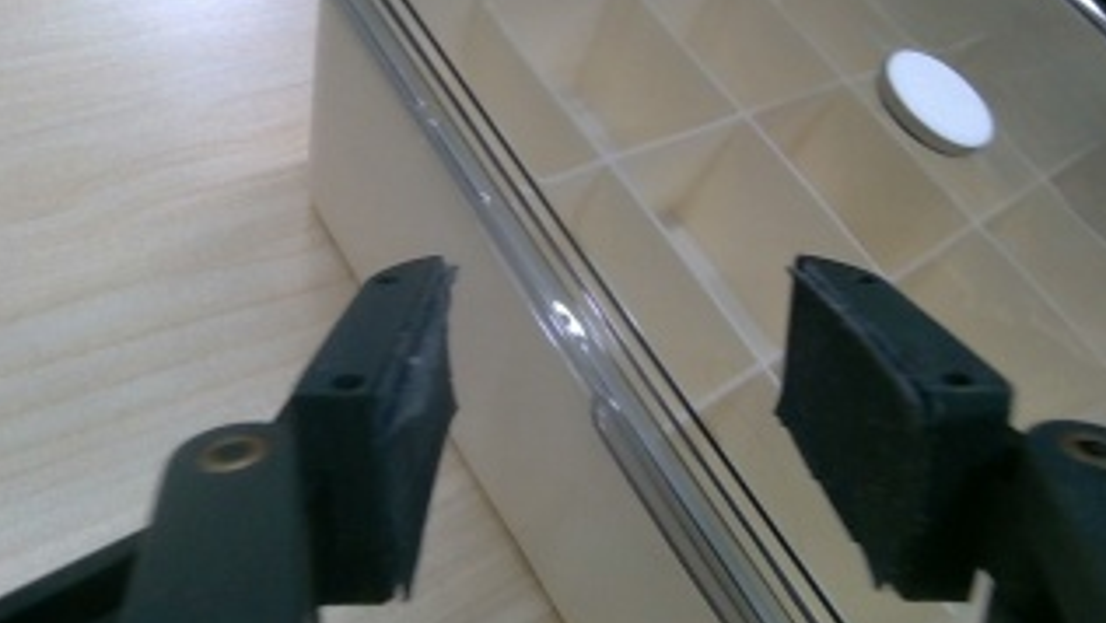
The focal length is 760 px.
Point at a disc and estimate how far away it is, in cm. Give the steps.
Pixel: (939, 103)
Edge pixels: (888, 56), (979, 148)
Apparent size = sqrt((979 - 888)**2 + (148 - 56)**2) = 129 px
True size ~ 3.5 cm
Distance = focal length * true size / apparent size = 760 * 3.5 / 129 = 20.6 cm
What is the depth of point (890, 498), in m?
0.077
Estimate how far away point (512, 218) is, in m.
0.131
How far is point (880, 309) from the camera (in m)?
0.085
